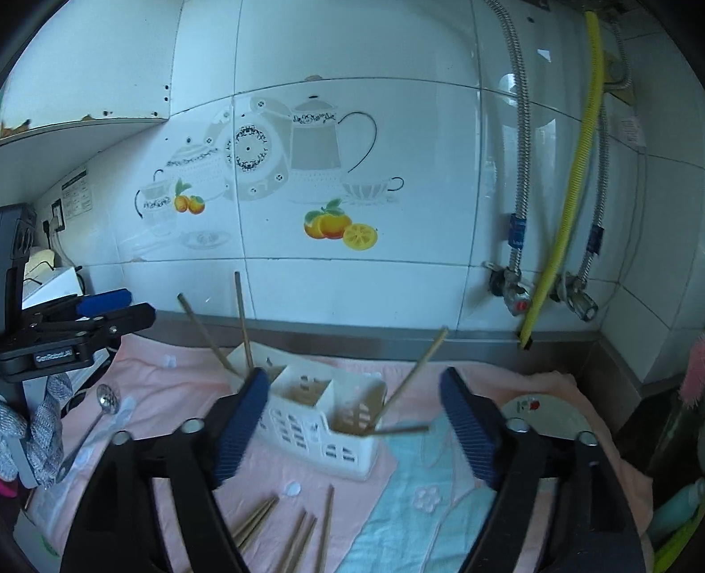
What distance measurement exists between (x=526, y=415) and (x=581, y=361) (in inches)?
6.83

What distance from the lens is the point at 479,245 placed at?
0.35m

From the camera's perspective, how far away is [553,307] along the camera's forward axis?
14.46 inches

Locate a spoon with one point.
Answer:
(92, 425)

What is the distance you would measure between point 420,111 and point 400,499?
0.48 metres

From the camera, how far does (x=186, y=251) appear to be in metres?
0.40

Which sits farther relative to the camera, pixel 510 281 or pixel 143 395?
pixel 143 395

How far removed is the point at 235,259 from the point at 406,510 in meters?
0.43

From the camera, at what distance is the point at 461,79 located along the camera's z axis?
0.833ft

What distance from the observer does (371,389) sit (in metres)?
0.29

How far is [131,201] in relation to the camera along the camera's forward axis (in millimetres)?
366

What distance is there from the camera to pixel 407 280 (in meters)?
0.38

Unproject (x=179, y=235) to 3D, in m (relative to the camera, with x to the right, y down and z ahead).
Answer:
(-0.288, -0.089, 0.388)

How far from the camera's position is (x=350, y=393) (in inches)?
11.83

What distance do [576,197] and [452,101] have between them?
0.20 m

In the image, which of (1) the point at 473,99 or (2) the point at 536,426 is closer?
(1) the point at 473,99

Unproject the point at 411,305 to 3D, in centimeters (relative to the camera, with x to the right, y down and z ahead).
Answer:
(8.8, 2.8, 40.0)
